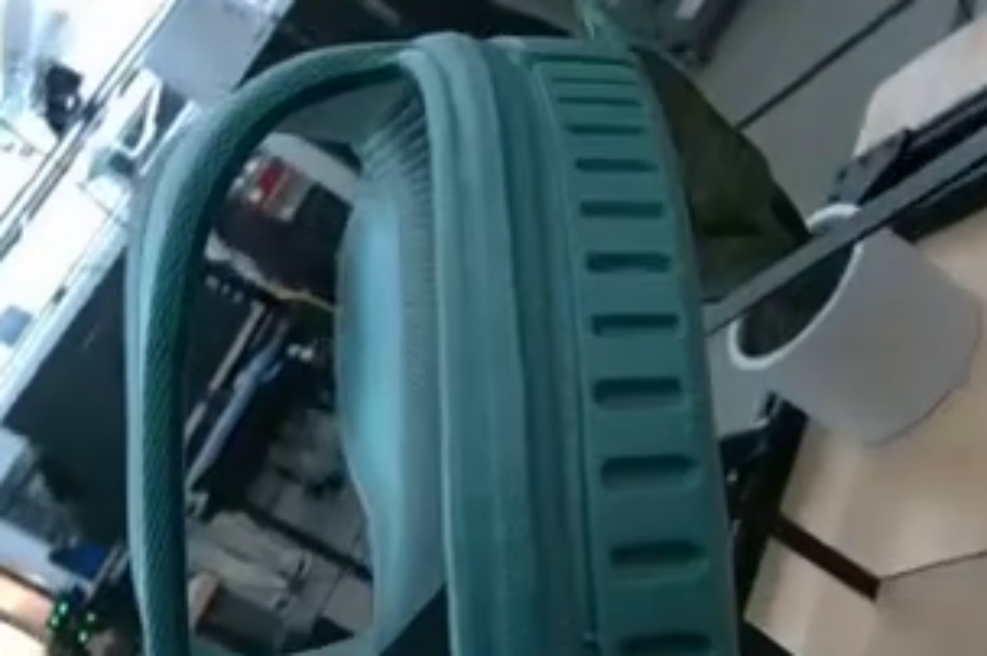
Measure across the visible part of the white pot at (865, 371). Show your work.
Actual size ≈ 9.1 cm
Edge pixels: (792, 405), (937, 270)
Apparent size = √((937 - 792)² + (405 - 270)²) = 198 px
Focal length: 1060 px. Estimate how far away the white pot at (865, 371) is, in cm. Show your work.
Depth = focal length · actual size / apparent size = 1060 · 9.1 / 198 = 48.7 cm
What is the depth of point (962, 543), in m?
0.431
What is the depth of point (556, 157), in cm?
8.1
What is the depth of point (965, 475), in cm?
45.2
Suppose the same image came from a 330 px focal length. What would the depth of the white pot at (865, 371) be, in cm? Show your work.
Depth = focal length · actual size / apparent size = 330 · 9.1 / 198 = 15.2 cm
